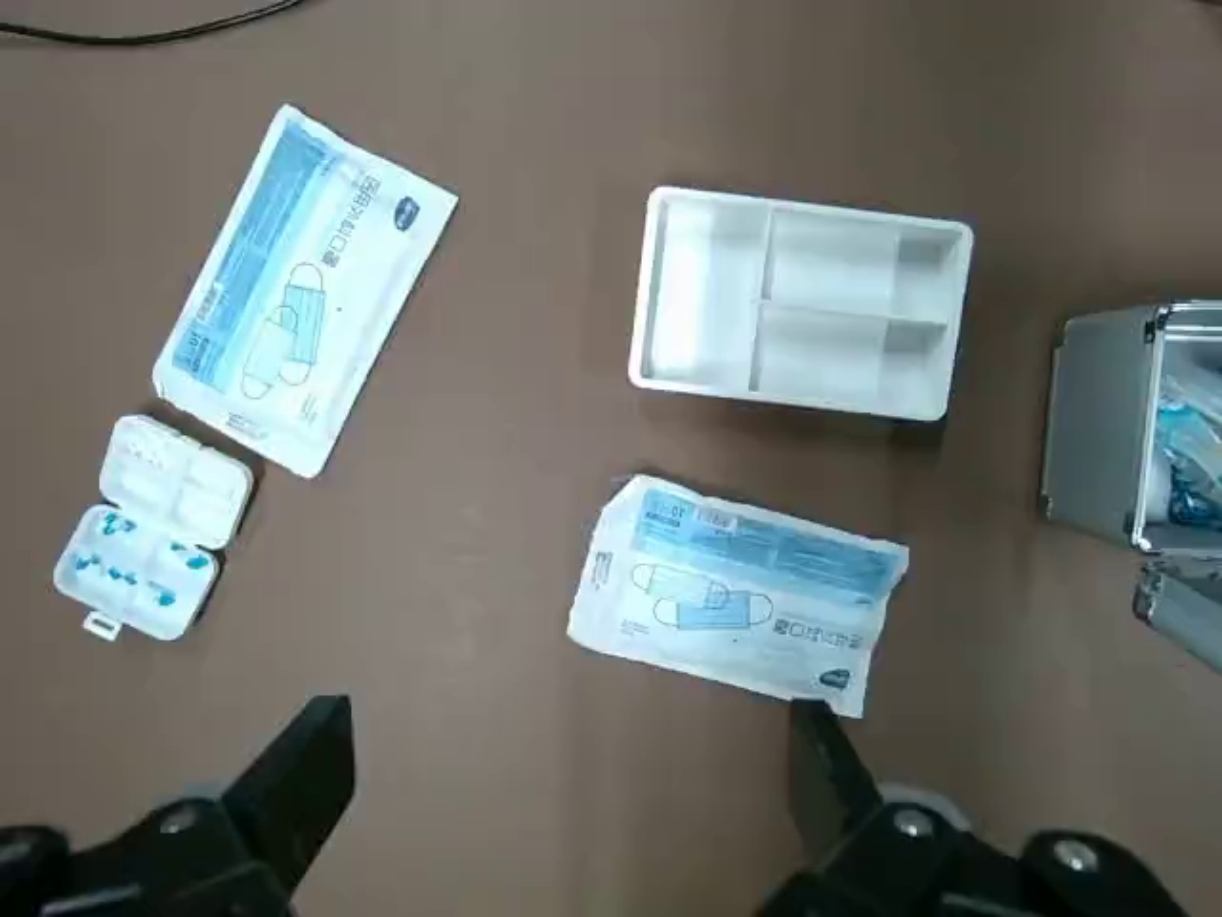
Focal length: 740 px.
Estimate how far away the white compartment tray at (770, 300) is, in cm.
54.5
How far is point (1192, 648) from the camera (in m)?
0.425
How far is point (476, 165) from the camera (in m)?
0.560
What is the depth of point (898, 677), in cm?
59.6
